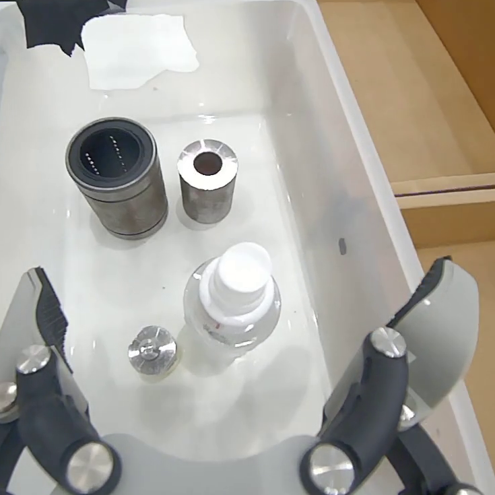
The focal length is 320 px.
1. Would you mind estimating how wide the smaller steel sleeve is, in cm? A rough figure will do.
3 centimeters
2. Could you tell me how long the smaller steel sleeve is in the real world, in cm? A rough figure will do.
6 centimeters
